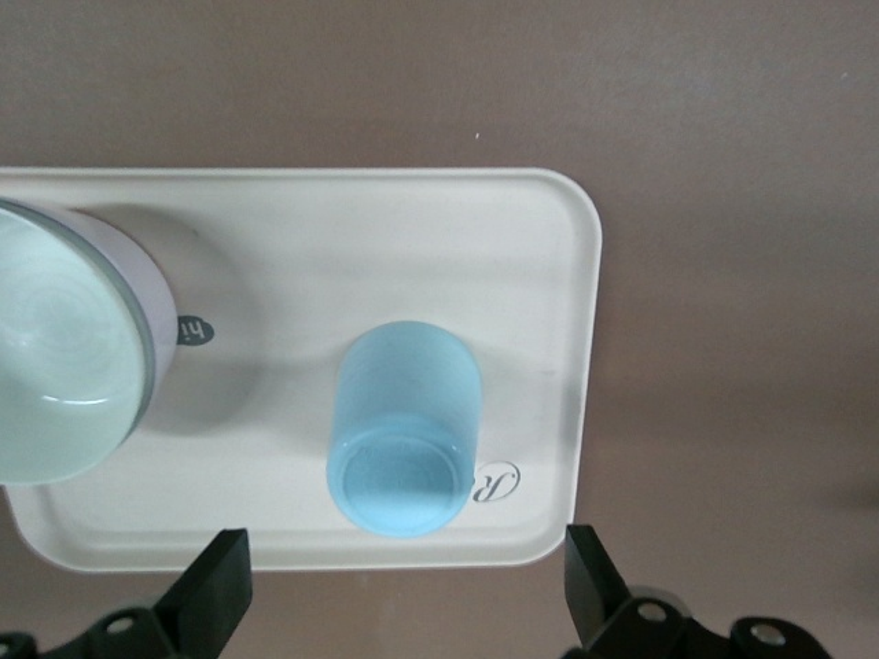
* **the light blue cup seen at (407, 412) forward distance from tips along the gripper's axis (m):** 0.04
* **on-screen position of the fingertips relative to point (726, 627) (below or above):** above
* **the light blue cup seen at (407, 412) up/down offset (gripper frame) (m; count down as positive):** -0.03
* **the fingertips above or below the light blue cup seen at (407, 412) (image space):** below
